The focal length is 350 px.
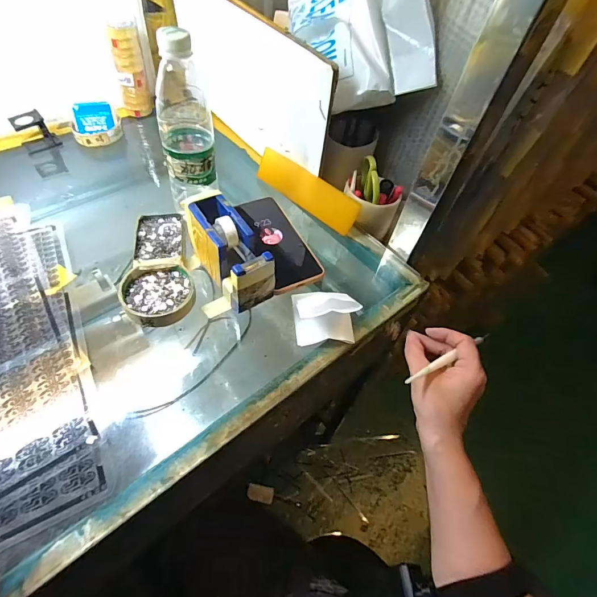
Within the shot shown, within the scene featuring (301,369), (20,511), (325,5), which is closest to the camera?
(20,511)

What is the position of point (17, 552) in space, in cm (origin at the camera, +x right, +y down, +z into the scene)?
(-21.6, 19.4, 27.3)

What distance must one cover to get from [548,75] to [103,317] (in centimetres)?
59.1

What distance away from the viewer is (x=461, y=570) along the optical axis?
1.091 feet

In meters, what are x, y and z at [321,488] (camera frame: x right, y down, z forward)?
(0.062, 0.527, 1.024)

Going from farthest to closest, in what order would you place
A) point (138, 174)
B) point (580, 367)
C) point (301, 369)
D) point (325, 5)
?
point (580, 367) > point (138, 174) > point (325, 5) > point (301, 369)

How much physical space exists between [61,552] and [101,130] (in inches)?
23.42

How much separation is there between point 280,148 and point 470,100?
0.965 feet

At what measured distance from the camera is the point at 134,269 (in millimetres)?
407

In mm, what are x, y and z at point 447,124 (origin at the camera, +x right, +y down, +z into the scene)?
(147, -173, 347)

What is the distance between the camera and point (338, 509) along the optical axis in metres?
1.01

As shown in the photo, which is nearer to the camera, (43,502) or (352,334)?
(43,502)

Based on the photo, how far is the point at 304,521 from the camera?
0.98 meters

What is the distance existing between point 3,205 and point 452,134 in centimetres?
57.4

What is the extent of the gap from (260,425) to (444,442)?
769 mm

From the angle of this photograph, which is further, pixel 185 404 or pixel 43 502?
pixel 185 404

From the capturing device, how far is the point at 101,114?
1.855 ft

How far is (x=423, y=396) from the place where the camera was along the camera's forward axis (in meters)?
0.38

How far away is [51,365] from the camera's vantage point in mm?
337

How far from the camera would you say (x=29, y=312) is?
0.37 meters

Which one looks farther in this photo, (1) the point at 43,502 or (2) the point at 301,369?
(2) the point at 301,369

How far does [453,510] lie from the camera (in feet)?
1.13

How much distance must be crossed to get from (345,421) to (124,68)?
1.02m
